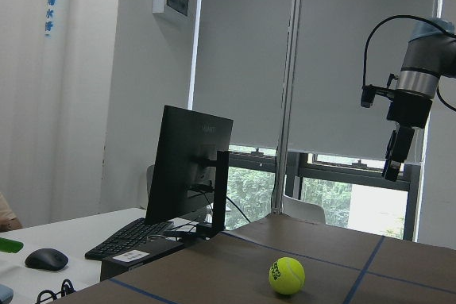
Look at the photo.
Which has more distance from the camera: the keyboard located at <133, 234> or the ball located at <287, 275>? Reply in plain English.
Probably the keyboard.

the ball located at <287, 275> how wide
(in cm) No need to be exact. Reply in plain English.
My estimate is 7 centimeters.

